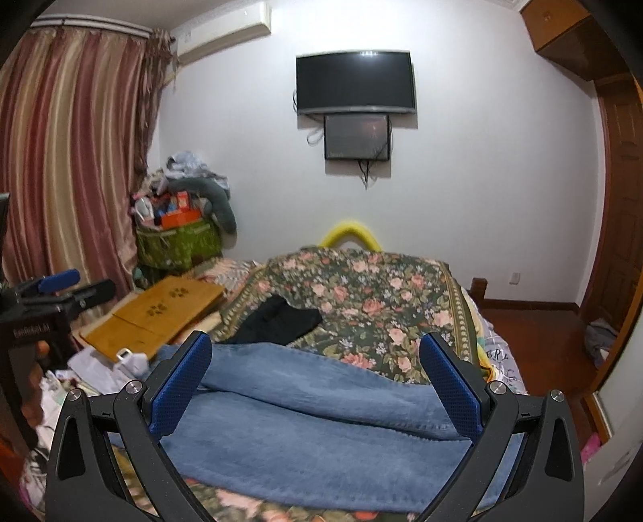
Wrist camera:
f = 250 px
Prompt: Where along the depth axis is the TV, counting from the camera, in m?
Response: Approx. 1.185m

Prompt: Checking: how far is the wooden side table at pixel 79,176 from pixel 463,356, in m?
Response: Can't see any wooden side table

